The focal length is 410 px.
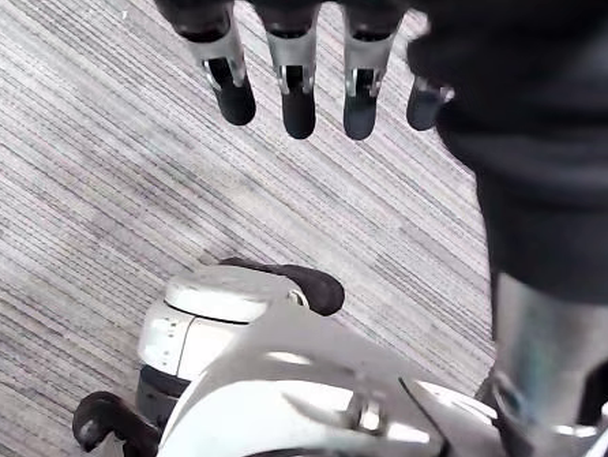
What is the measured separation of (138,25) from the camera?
55.0 cm

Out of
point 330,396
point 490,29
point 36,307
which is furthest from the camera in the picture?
point 36,307

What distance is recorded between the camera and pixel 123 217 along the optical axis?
543 millimetres

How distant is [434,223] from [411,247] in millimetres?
52

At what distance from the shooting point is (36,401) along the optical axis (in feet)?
1.726

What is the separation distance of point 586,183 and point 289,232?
1.709 ft

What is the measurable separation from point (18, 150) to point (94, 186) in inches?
3.64

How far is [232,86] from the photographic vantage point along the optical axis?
0.166 m

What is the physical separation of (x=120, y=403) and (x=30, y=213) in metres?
0.251

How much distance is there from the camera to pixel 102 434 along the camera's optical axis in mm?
489

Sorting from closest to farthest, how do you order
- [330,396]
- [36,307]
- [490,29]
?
[490,29] < [330,396] < [36,307]

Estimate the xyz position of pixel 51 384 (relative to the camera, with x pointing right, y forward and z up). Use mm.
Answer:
(-300, 528, -186)

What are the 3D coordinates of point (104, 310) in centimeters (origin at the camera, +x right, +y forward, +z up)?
(-24.3, 53.7, -10.0)

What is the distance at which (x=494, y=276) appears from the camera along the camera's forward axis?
0.072 m

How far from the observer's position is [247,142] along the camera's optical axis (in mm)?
565

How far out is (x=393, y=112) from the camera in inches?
23.53

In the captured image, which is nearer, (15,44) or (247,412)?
(247,412)

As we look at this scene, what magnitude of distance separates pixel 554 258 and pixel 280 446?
7.8 centimetres

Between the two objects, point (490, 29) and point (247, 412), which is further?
point (247, 412)

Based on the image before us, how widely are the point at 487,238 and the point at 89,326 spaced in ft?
1.839

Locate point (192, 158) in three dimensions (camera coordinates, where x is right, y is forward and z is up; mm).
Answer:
(-142, 554, 91)

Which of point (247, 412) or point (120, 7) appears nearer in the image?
point (247, 412)

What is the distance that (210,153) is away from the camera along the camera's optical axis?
0.558 metres
